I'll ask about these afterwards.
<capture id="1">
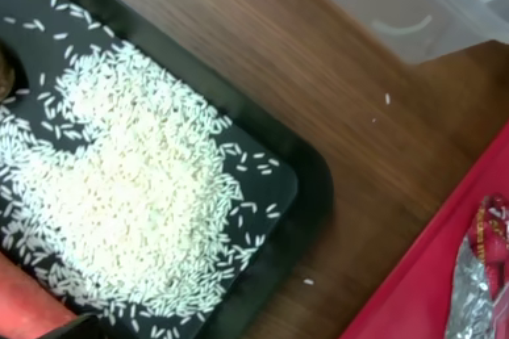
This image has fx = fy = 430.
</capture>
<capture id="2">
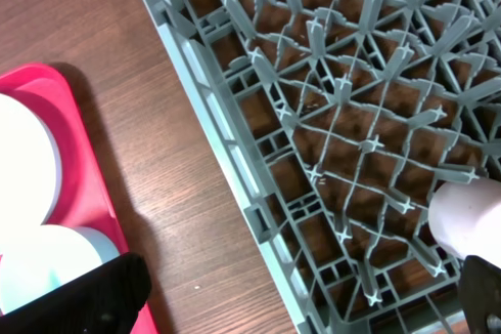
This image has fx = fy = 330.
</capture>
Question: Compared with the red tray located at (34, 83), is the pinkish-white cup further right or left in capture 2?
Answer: Right

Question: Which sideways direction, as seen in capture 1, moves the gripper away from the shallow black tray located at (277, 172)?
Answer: Right

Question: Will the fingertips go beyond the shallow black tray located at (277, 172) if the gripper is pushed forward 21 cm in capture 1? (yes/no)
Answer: Yes

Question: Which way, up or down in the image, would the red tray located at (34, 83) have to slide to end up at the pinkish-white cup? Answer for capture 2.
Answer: Down

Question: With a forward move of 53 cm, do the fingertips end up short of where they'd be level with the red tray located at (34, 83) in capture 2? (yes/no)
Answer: No

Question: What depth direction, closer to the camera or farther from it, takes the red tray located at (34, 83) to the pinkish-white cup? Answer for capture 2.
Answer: Closer

